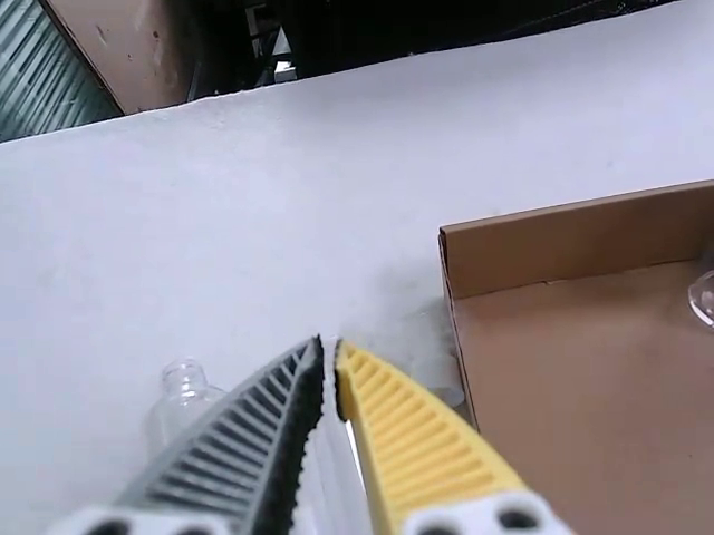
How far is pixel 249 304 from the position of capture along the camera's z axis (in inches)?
11.87

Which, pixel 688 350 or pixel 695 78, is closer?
pixel 688 350

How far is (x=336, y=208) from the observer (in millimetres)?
342

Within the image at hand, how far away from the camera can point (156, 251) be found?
13.50 inches

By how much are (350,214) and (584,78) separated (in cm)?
21.2

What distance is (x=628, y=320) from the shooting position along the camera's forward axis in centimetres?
24.5

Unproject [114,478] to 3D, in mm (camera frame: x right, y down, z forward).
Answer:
(-110, 101, 239)

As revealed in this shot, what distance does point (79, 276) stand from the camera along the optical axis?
1.116 feet

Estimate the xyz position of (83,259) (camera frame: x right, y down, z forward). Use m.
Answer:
(-0.182, -0.004, 0.350)

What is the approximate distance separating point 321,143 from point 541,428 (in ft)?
0.825

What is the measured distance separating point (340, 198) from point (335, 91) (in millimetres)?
121

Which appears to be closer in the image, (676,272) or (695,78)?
(676,272)

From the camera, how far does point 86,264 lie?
0.346 metres

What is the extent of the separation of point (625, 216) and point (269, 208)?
0.218 m

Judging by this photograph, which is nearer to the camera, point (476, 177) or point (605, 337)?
point (605, 337)

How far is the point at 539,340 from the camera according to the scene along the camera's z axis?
0.247 metres

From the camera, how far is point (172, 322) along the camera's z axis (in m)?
0.302

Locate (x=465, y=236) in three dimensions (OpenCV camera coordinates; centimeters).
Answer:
(5.3, -1.2, 22.9)

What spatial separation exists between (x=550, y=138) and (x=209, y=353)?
0.266 meters

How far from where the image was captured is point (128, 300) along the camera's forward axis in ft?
1.051

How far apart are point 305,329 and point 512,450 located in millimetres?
121
